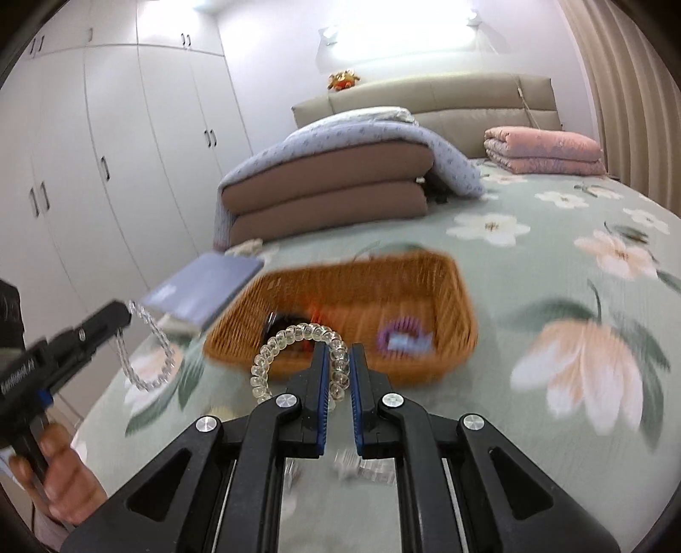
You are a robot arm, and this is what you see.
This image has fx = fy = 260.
So how far away from us is the bed at (553, 238) in this picture (m)? Digits only.
=> 0.387
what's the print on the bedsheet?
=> Large white and peach flowers with green leaves on a pale green background.
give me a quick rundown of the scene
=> It's a bedroom with a bed in the middle, tall white cabinets on the left and a beige curtain on the right. Folded bedding is stacked toward the padded headboard, and a basket with a few small items sits on the bed. Gripper jaws are in the foreground with a clear ring at their tips, and a hand at the left holds a black device with another clear ring.
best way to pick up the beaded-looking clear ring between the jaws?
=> Close the jaws gently on its band and lift slowly, so it doesn't slip or get squashed.
Along the viewing direction, how far away is the wicker basket at (426, 277) (m)? Digits only.
=> 0.330
